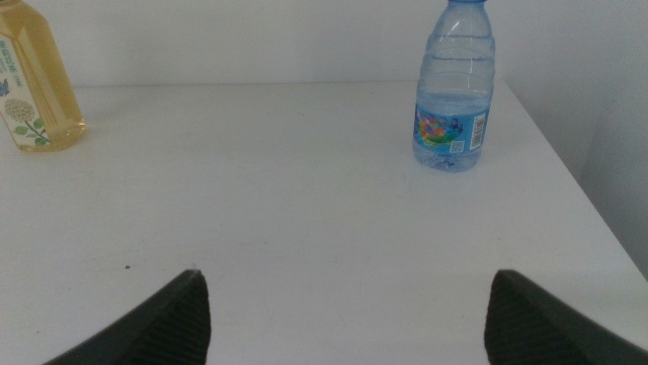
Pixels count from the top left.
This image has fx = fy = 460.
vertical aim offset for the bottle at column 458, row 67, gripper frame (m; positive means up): 0.027
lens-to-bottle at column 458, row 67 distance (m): 0.384
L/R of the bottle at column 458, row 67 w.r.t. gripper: right
